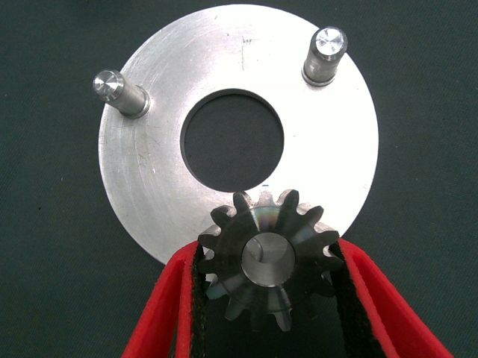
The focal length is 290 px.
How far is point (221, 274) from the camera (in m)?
0.084
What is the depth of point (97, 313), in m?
0.147
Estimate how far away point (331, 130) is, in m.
0.133
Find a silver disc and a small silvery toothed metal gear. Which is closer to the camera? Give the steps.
Silver disc: at (249, 48), depth ≈ 14.0 cm
Small silvery toothed metal gear: at (271, 261), depth ≈ 9.1 cm
Compare the depths: 9.1 < 14.0
Answer: small silvery toothed metal gear
